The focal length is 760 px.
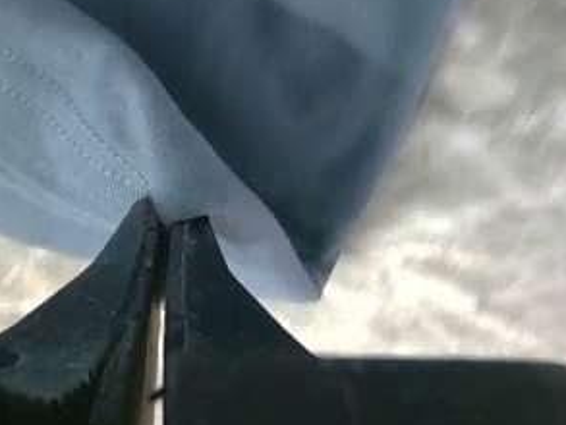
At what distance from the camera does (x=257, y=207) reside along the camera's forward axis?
161mm

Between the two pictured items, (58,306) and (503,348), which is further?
(503,348)

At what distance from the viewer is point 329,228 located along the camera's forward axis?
0.228 meters

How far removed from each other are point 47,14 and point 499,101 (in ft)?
0.374

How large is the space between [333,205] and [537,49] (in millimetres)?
70

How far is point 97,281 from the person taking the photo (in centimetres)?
10.0

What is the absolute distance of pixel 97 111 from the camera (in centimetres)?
15.5

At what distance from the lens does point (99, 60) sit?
0.154 meters

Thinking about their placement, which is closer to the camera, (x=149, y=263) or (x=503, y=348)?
(x=149, y=263)

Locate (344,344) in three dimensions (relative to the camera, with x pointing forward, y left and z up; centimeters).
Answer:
(29.1, -2.2, -4.8)

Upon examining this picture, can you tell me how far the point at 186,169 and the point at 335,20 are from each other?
0.203 ft

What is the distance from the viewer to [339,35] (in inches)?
7.29

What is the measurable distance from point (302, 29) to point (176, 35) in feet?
0.110

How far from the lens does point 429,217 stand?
0.233 meters

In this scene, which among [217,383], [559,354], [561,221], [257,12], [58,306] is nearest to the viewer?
[217,383]

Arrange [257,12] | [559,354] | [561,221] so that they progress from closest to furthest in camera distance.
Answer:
1. [257,12]
2. [561,221]
3. [559,354]

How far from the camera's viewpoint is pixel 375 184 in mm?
223

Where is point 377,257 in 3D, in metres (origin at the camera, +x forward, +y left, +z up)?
(0.252, -0.030, -0.014)

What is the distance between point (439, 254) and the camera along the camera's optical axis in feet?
0.796

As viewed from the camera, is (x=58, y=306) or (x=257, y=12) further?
(x=257, y=12)

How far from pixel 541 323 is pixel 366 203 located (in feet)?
0.234

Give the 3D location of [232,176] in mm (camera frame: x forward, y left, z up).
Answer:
(154, 10, 7)

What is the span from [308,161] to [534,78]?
0.201 ft
